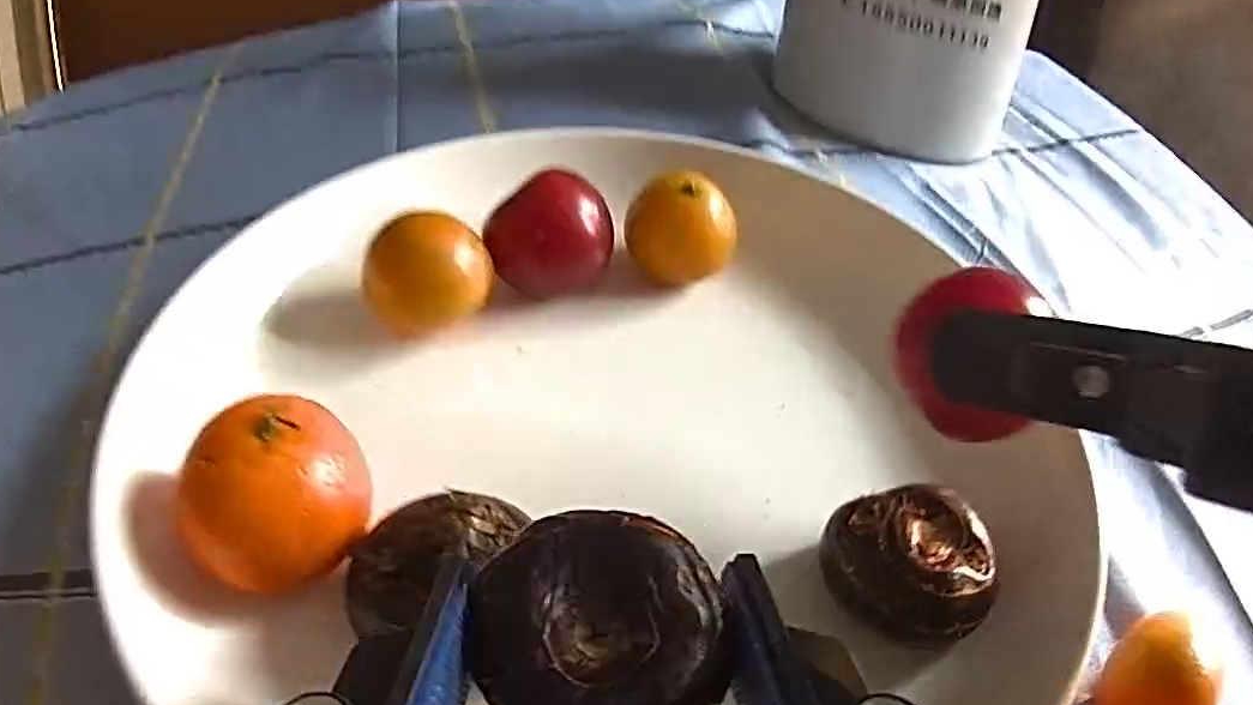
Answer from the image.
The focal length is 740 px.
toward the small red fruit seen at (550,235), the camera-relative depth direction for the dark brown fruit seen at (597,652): farther
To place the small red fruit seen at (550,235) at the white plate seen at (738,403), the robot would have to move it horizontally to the right in the image.
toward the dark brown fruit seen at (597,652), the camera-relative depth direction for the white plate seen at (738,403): closer
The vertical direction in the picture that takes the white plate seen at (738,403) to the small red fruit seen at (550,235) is up.
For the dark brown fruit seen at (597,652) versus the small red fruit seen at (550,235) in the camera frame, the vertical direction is down.
